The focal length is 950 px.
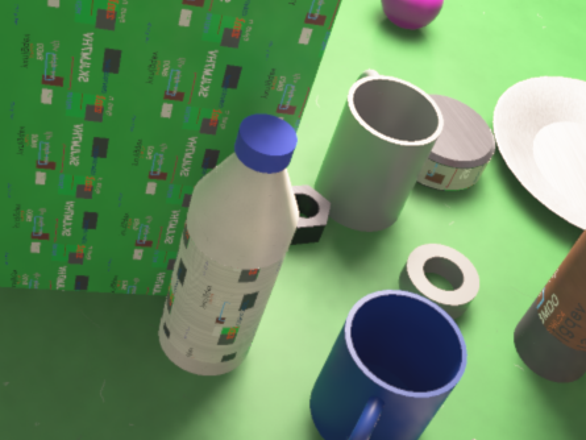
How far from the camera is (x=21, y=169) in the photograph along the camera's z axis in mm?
528

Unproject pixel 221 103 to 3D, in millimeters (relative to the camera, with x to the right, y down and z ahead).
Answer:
(-37, -61, 508)

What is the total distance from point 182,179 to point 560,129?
440mm

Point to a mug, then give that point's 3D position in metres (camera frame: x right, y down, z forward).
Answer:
[398,357], at (0.069, 0.090, 0.615)

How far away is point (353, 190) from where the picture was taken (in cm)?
68.7

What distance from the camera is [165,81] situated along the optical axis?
0.49m

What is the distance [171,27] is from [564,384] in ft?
1.25

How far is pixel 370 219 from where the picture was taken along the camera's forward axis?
704 millimetres

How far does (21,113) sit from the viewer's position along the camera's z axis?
49.9cm

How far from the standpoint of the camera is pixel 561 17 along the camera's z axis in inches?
39.24

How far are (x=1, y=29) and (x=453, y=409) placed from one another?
1.192ft

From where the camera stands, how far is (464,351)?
555 millimetres

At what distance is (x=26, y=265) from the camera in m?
0.59

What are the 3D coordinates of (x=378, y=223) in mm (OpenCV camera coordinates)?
(64, 2, 710)
